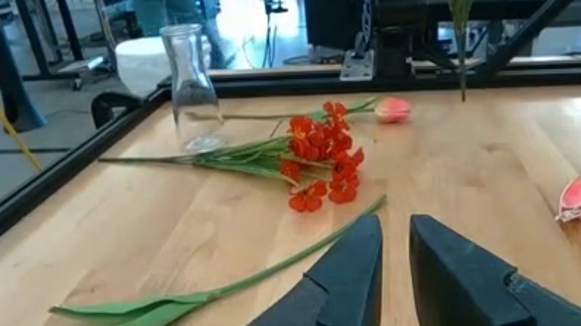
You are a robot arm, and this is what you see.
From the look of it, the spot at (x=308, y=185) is 479 mm from the camera.
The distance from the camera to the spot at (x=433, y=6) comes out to 1135 mm.
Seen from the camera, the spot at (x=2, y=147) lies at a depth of 3325 mm.
